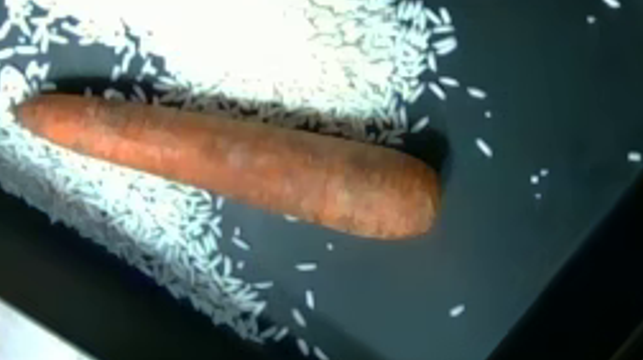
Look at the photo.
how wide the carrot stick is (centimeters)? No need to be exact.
2 cm
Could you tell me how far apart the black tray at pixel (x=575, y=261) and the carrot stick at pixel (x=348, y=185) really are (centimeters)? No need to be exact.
8 cm
